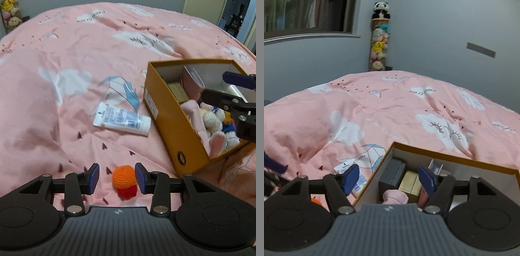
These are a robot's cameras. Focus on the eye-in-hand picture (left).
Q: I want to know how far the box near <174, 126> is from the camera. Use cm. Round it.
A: ~25 centimeters
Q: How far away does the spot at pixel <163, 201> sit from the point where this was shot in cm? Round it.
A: ~7 centimeters
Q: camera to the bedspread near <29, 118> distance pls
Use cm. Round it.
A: ~18 centimeters
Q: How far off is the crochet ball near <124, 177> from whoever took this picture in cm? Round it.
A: ~24 centimeters
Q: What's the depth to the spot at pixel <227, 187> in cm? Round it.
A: ~23 centimeters
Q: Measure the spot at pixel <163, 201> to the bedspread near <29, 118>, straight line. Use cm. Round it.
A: ~21 centimeters
